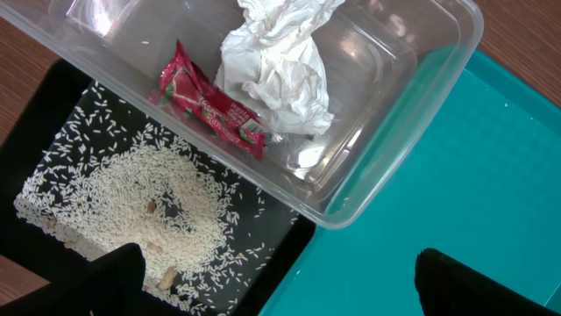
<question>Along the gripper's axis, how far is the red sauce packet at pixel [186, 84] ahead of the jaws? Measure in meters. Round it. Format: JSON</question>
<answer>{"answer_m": 0.18}</answer>
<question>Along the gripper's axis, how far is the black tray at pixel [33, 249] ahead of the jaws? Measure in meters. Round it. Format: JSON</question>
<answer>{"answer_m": 0.14}</answer>
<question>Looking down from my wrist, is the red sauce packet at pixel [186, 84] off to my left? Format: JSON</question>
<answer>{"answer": true}</answer>
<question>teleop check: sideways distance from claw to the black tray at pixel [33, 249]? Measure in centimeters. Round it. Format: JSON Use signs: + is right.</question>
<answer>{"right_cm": -25}</answer>
